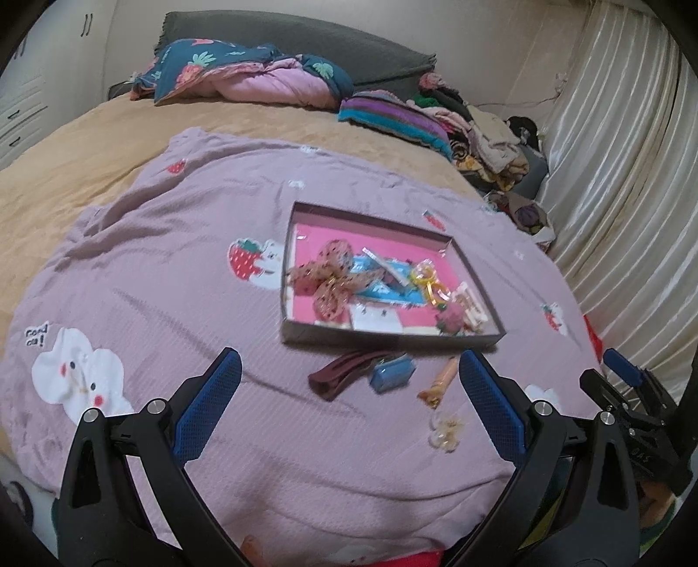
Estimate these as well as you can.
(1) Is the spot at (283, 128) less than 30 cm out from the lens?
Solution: no
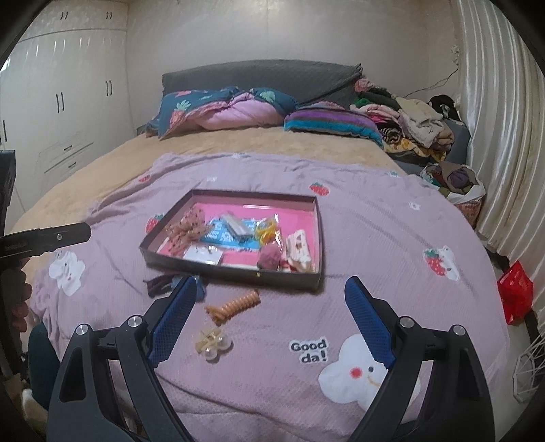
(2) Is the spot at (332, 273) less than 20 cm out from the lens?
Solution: no
